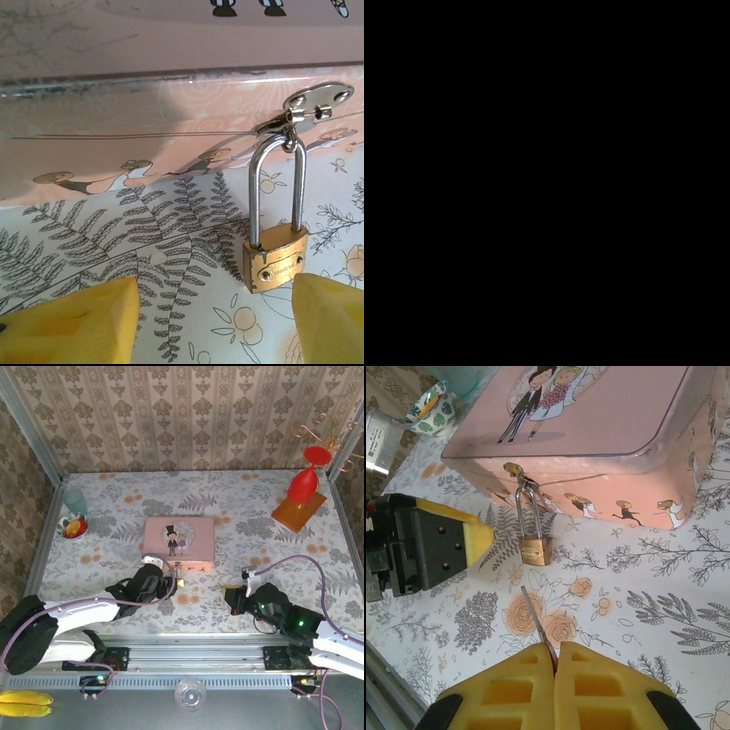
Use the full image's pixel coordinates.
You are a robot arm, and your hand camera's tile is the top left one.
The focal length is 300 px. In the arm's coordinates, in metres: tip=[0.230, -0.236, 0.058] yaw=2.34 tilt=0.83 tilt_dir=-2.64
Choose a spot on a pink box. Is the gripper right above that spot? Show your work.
Pink box: pixel (117, 151)
Going straight down, the gripper lands at: (188, 289)
Error right in the picture ≈ -0.033 m
Error up in the picture ≈ 0.040 m
Picture right, in the arm's axes = (cos(yaw), sin(yaw)) = (cos(2.34), sin(2.34)) = (-0.696, 0.718)
Picture up, in the arm's axes = (-sin(yaw), cos(yaw)) = (-0.718, -0.696)
Move = error right · picture right + error up · picture up = -0.033 · (-0.696, 0.718) + 0.040 · (-0.718, -0.696) = (-0.006, -0.052) m
Goal = tip + move = (0.230, -0.236) + (-0.006, -0.052) = (0.224, -0.288) m
Distance to move = √((-0.006)² + (-0.052)²) = 0.052 m
Lined up (within 0.02 m)? 0.052 ≥ 0.02, so no
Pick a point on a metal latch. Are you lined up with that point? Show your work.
Metal latch: pixel (318, 98)
Going straight down, the gripper lands at: (188, 289)
Error right in the picture ≈ 0.022 m
Error up in the picture ≈ 0.053 m
Picture right, in the arm's axes = (cos(yaw), sin(yaw)) = (cos(2.34), sin(2.34)) = (-0.696, 0.718)
Picture up, in the arm's axes = (-sin(yaw), cos(yaw)) = (-0.718, -0.696)
Move = error right · picture right + error up · picture up = 0.022 · (-0.696, 0.718) + 0.053 · (-0.718, -0.696) = (-0.053, -0.021) m
Goal = tip + move = (0.230, -0.236) + (-0.053, -0.021) = (0.177, -0.257) m
Distance to move = √((-0.053)² + (-0.021)²) = 0.057 m
Lined up (within 0.02 m)? 0.057 ≥ 0.02, so no
